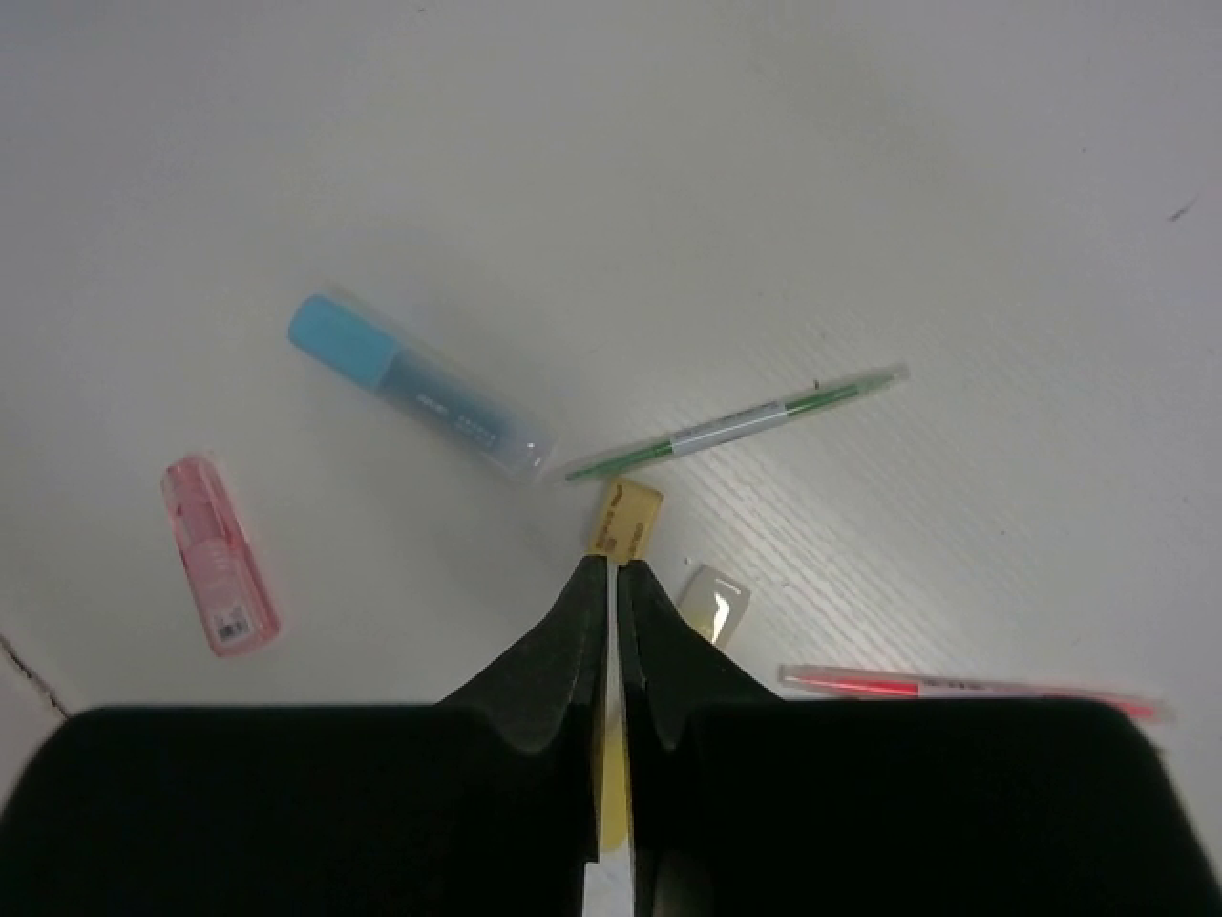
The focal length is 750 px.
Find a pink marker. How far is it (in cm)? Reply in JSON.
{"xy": [239, 619], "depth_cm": 30.5}
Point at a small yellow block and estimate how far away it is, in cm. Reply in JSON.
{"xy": [631, 507], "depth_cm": 29.9}
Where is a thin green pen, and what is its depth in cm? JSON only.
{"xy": [749, 421], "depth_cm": 30.6}
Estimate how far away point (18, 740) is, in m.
0.318
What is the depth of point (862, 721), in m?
0.034
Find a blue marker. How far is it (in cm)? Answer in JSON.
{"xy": [396, 371], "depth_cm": 30.5}
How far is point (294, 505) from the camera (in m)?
0.318
